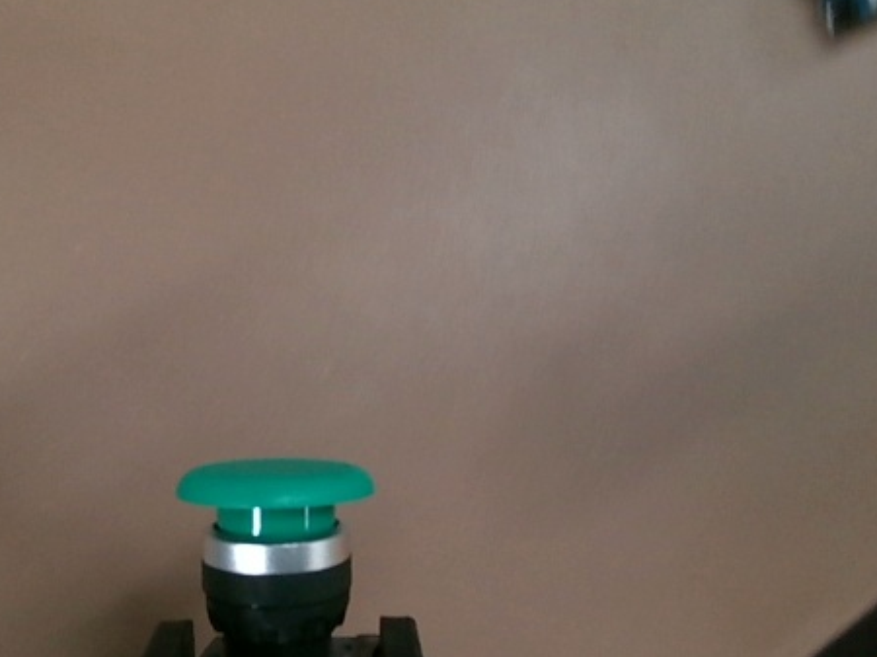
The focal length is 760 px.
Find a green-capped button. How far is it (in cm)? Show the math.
Pixel: (266, 498)
Edges: (184, 500), (359, 500)
Apparent size = 359 - 184 = 175 px
Real size ≈ 3.3 cm
Distance from the camera = focal length · real size / apparent size = 760 · 3.3 / 175 = 14.3 cm
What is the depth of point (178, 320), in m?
0.353
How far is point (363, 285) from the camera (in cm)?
35.5
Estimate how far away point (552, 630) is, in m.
0.350
